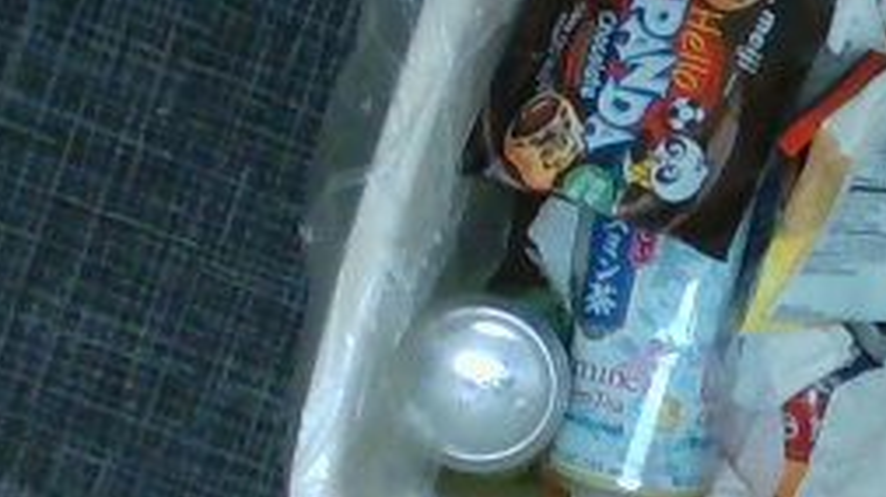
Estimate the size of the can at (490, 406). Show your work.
Real size ≈ 5.6 cm
Edge pixels: (490, 299), (490, 474)
Size in pixels = 474 - 299 = 175 px
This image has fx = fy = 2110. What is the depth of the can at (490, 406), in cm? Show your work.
Distance from the camera = focal length * real size / size in pixels = 2110 * 5.6 / 175 = 67.5 cm
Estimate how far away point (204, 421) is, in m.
0.94
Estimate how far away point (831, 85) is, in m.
0.65
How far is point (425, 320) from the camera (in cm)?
65.7
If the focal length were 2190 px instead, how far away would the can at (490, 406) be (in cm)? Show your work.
Distance from the camera = focal length * real size / size in pixels = 2190 * 5.6 / 175 = 70.1 cm
